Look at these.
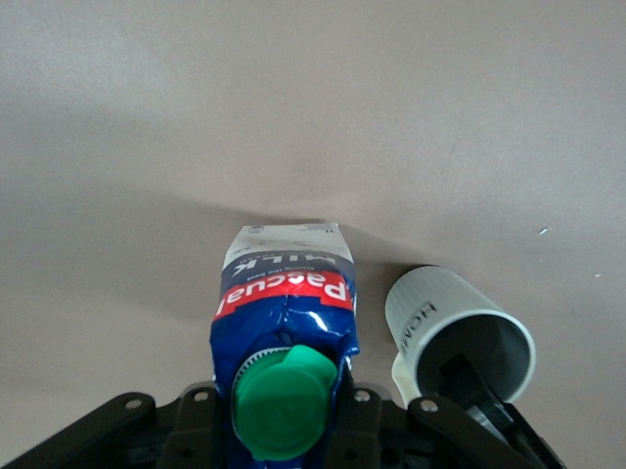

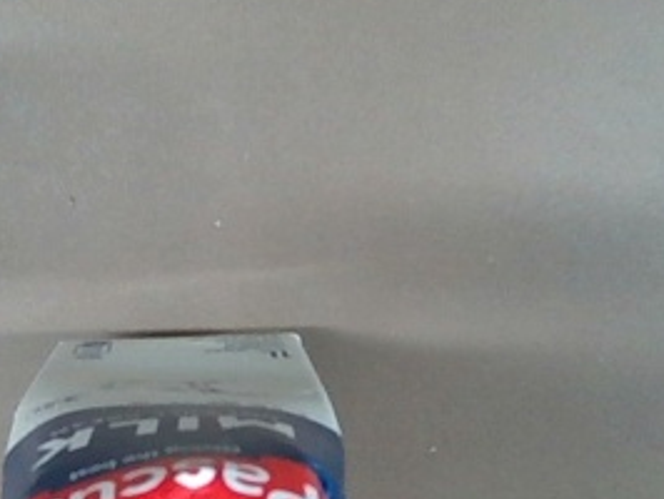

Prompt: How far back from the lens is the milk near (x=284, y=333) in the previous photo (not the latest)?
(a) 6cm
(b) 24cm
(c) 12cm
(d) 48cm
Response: c

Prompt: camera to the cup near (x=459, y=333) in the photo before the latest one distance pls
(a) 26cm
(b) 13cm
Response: a

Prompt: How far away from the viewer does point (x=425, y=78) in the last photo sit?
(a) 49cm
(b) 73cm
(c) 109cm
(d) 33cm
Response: d

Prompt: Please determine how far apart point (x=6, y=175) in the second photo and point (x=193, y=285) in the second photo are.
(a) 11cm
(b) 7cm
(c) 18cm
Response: b

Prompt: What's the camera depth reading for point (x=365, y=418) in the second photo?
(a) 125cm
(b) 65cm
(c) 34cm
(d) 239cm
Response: c

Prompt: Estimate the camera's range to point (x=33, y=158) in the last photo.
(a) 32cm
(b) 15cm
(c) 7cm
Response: a

